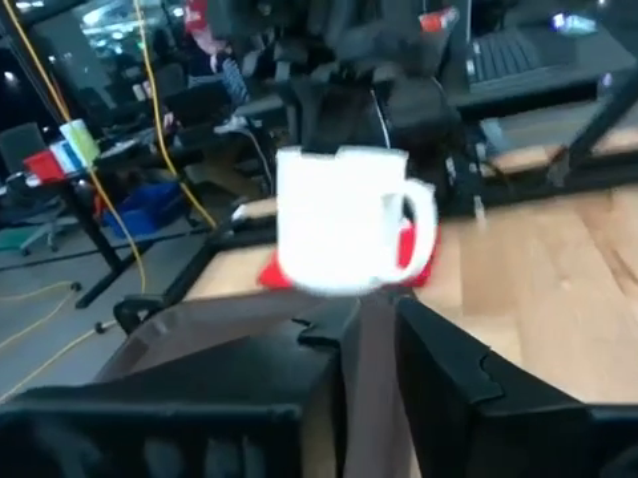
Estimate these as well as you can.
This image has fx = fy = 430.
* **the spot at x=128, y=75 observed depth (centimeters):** 321.3
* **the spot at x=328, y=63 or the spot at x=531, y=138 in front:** spot at x=328, y=63
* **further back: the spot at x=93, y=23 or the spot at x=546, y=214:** spot at x=93, y=23
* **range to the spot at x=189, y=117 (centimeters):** 192.8
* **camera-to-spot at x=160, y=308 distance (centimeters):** 56.7
